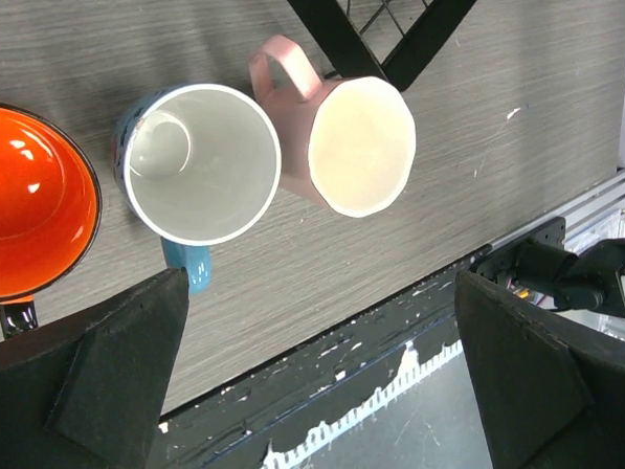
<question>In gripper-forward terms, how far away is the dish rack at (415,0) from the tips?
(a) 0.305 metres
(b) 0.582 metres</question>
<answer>(a) 0.305 metres</answer>
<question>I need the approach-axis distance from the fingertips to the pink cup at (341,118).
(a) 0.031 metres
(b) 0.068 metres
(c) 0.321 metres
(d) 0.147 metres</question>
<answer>(d) 0.147 metres</answer>
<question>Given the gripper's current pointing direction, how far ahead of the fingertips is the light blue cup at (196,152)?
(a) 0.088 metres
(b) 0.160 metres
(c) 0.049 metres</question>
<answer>(b) 0.160 metres</answer>
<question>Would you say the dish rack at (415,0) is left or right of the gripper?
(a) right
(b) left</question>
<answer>(a) right</answer>
